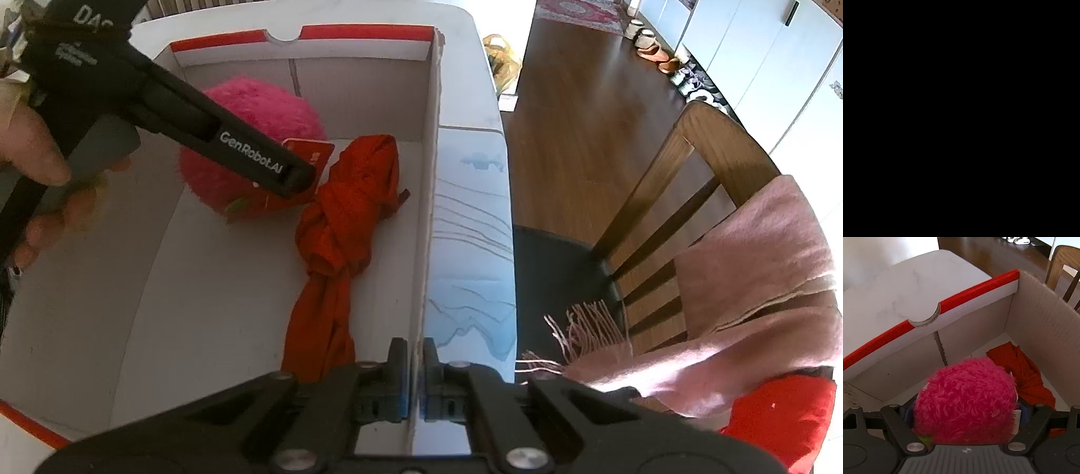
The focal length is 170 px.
Which one is more in the foreground, the point at (926, 263) or the box at pixel (1060, 330)? -> the box at pixel (1060, 330)
With the point at (998, 281) as zero, what's the depth of the white marble table at pixel (876, 298)? -> 15.5 centimetres
Is the fluffy pink plush ball at pixel (966, 399) in front of the red cloth at pixel (1025, 372), as seen from the camera? -> yes
What's the camera's distance to the point at (1020, 262)? -> 150.4 centimetres
Which would the camera see as farther away: the point at (1016, 409) or the point at (850, 275)? -> the point at (850, 275)
I want to know how far the point at (898, 266) is from the camera. -> 35.0 centimetres
What's the camera's distance to the point at (1023, 386)? -> 16.4 centimetres
